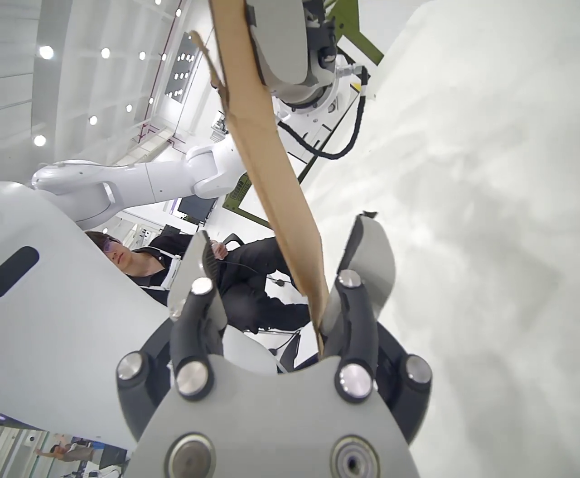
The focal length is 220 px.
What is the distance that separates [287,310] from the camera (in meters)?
1.003

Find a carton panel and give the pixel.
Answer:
(267,149)

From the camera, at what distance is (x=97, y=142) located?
15.866 feet

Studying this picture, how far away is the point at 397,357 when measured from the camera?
2.77 inches

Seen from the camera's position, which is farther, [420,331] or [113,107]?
[113,107]

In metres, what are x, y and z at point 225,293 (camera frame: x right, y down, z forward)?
(-0.254, 0.296, 1.048)

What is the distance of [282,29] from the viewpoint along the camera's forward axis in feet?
0.382

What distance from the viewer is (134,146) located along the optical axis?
18.886 ft

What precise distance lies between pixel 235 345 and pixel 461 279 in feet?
1.229

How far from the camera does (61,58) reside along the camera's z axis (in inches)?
126.71

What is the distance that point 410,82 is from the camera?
0.410 meters

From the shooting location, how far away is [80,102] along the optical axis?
3976mm

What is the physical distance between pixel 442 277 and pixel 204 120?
692.9cm

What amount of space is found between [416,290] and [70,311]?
440 mm

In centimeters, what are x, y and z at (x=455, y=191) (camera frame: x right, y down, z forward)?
(23.1, -5.3, 26.7)

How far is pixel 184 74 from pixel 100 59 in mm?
2151

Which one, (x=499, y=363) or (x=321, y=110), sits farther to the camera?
(x=321, y=110)

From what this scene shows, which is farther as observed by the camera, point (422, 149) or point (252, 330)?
point (252, 330)
